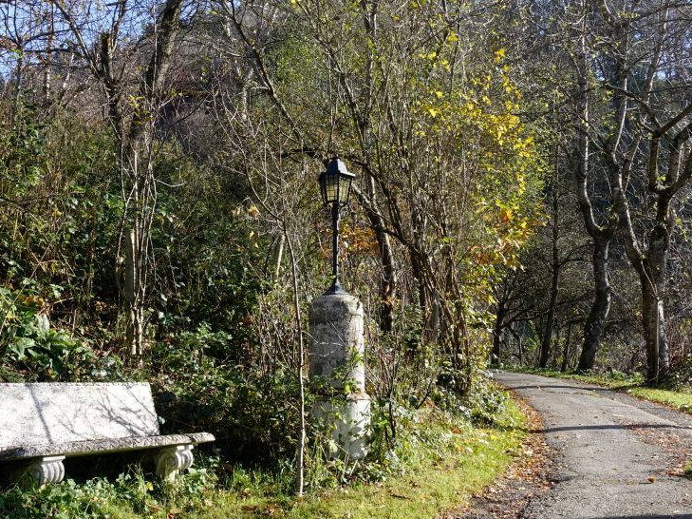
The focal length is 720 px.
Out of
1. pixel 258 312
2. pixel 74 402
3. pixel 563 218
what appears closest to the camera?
pixel 74 402

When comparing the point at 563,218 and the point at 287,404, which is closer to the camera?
the point at 287,404

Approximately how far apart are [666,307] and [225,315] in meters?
16.6

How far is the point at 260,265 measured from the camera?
1068cm

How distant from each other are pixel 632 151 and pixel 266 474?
1505 centimetres

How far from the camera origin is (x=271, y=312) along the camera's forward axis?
23.9 feet

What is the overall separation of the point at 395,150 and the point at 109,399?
15.4ft

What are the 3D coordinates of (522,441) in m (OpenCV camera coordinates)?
(2.27, 2.34, 9.23)

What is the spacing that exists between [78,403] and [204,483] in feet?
3.90

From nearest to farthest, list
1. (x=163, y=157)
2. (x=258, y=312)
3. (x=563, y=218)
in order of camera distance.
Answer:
1. (x=258, y=312)
2. (x=163, y=157)
3. (x=563, y=218)

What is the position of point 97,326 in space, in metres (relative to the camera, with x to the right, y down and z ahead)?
(-2.99, 0.80, 8.70)

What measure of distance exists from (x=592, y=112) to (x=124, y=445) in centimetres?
1910

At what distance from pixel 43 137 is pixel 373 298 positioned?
4.36m

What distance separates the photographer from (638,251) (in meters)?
17.3

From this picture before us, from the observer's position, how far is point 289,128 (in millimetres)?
10249

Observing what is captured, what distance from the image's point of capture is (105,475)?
5653 mm

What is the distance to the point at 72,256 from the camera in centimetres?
903

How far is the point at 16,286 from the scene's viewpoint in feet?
26.8

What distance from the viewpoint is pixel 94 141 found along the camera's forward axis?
398 inches

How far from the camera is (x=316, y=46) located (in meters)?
10.0

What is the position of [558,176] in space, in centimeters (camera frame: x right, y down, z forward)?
(741, -290, 2487)

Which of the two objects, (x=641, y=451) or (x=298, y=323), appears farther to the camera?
(x=641, y=451)

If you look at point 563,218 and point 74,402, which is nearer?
point 74,402
